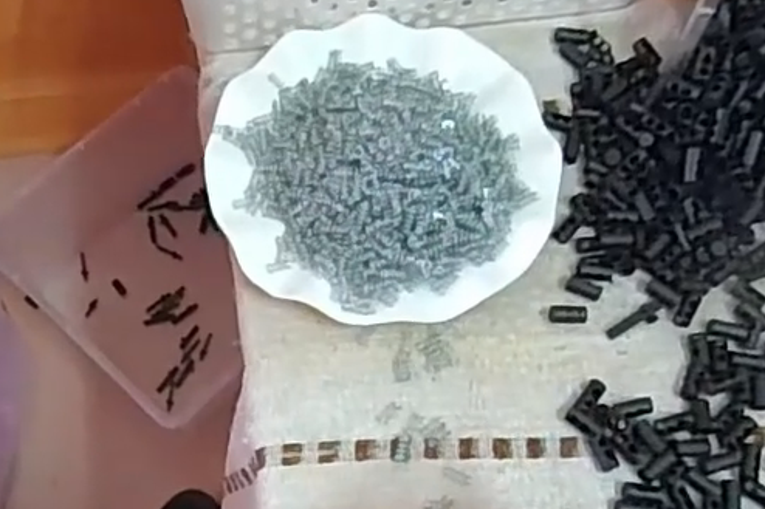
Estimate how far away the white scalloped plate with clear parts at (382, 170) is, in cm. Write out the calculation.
Opposite edges: (204, 170), (563, 170)
Physical size ≈ 19.0 cm
Size in the image = 563 − 204 = 359 px
Focal length ≈ 870 px
Depth = focal length × physical size / size in the image = 870 × 19.0 / 359 = 46.0 cm
